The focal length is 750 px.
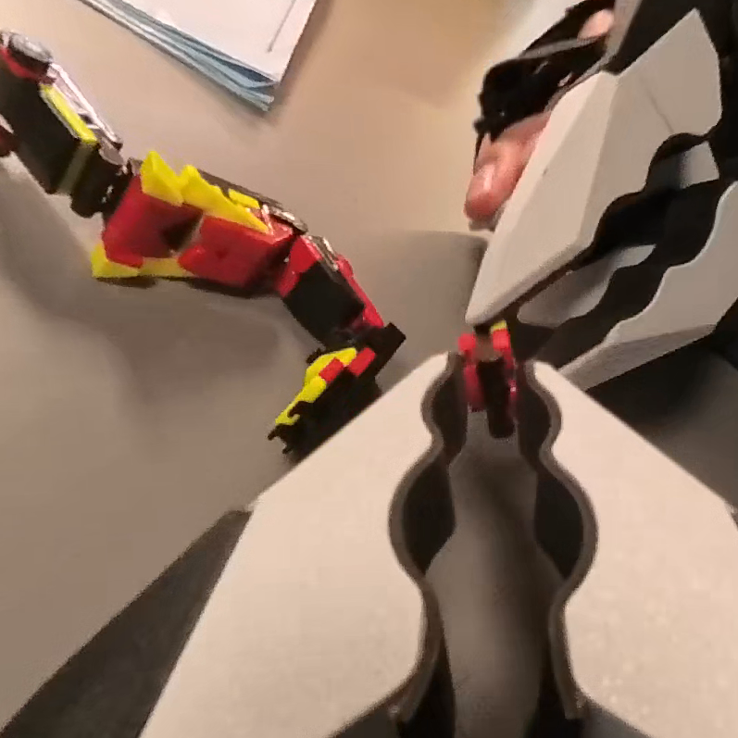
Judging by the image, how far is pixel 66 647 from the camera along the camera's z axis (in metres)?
0.13

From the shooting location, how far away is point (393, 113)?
309 mm

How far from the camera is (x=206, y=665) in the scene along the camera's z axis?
7.6 cm

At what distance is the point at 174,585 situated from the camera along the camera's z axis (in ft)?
0.29

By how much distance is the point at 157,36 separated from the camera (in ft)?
0.84

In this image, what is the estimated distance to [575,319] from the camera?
16.4 cm
